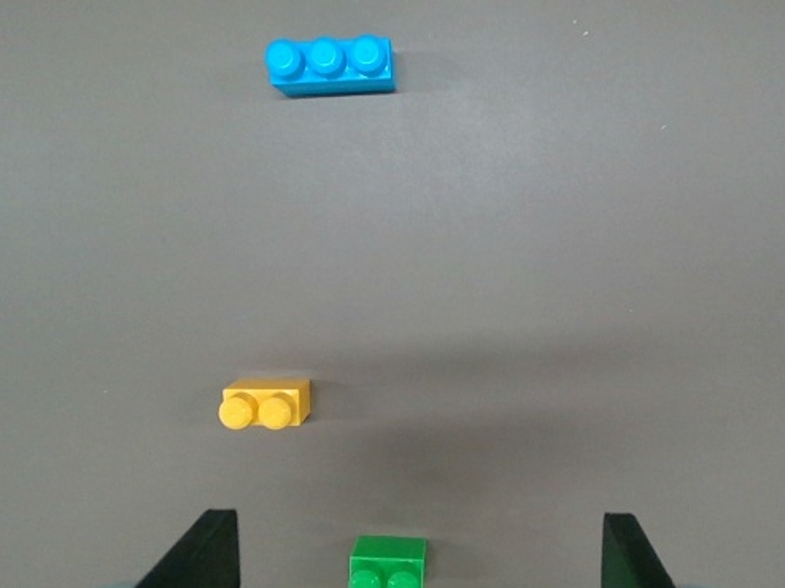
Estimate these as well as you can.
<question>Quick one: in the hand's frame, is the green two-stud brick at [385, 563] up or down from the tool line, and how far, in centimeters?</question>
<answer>down 19.6 cm</answer>
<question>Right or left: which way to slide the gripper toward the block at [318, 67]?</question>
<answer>left</answer>
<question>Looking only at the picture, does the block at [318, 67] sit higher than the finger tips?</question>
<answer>yes</answer>
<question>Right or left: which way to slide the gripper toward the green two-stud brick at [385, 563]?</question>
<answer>left</answer>
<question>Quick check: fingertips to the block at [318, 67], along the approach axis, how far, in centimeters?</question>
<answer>about 31.6 cm</answer>
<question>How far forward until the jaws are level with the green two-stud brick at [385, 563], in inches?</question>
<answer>about 13.3 in</answer>
